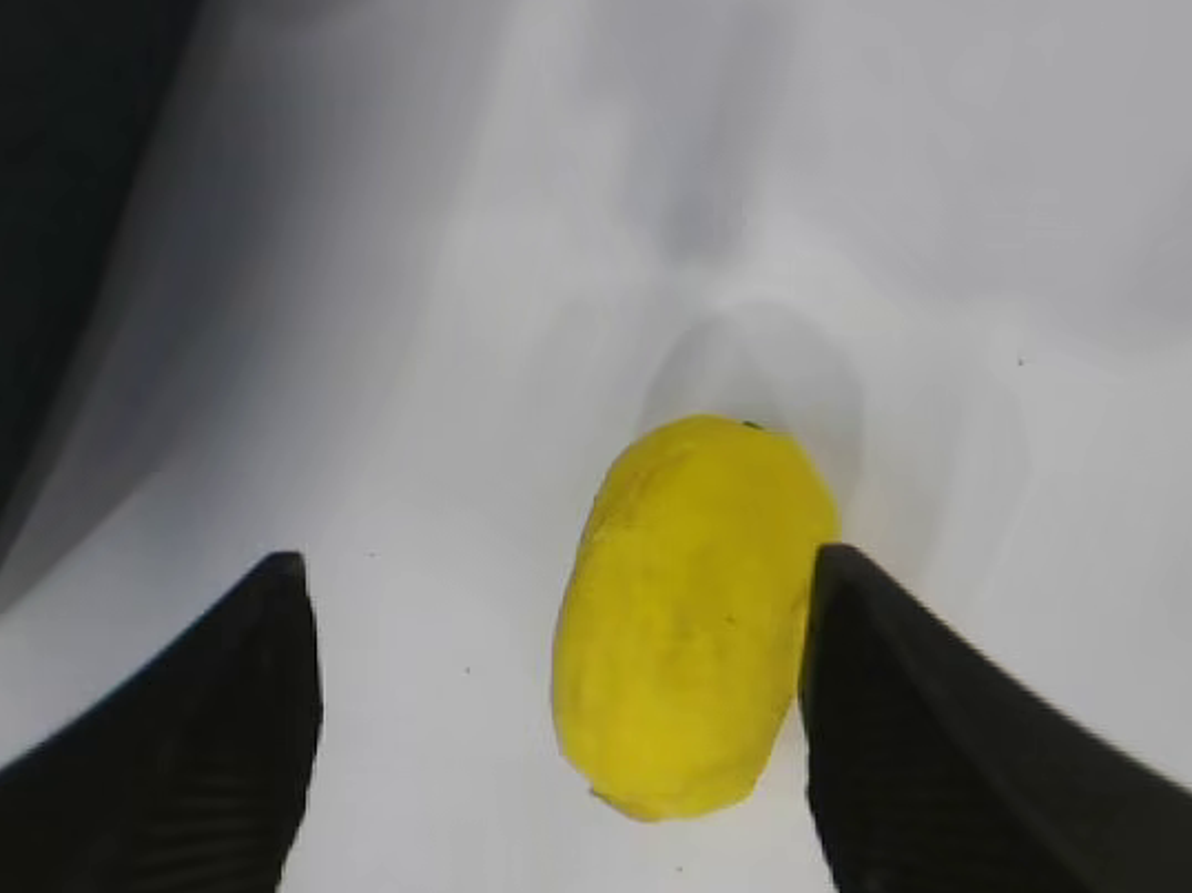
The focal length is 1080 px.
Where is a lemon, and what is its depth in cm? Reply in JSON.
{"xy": [692, 614], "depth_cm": 17.1}
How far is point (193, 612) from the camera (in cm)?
25.7
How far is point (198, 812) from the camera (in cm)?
8.3
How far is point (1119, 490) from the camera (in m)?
0.191
